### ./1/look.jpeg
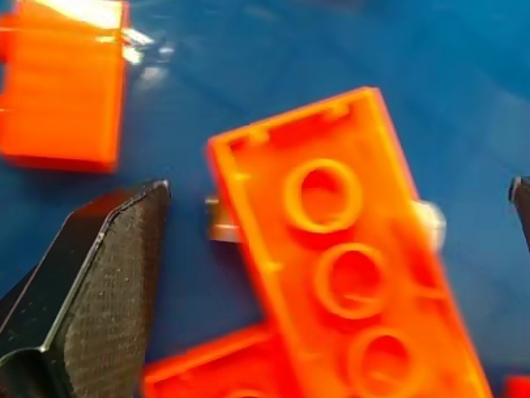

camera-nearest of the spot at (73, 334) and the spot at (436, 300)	The spot at (73, 334)
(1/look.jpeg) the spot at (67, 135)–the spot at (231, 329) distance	0.050 meters
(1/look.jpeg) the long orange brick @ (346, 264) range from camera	0.089 meters
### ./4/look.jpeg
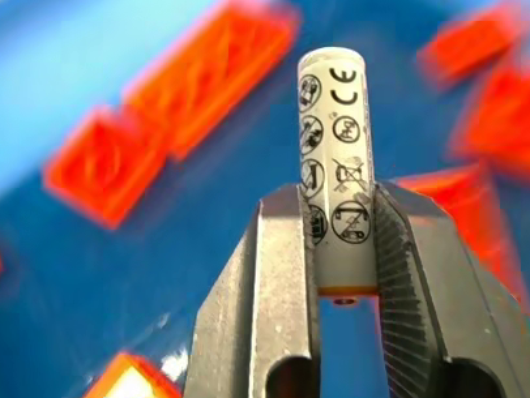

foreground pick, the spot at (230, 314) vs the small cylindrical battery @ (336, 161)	The spot at (230, 314)
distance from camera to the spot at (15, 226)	0.174 meters
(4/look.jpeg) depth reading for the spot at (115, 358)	0.148 meters
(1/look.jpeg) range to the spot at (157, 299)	0.105 meters
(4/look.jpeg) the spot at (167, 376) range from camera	0.142 meters
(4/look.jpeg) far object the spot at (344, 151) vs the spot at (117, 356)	The spot at (117, 356)
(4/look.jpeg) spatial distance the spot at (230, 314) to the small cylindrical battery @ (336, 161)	0.045 meters
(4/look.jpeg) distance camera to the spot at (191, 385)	0.059 meters
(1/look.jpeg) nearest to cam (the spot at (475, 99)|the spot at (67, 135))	The spot at (67, 135)
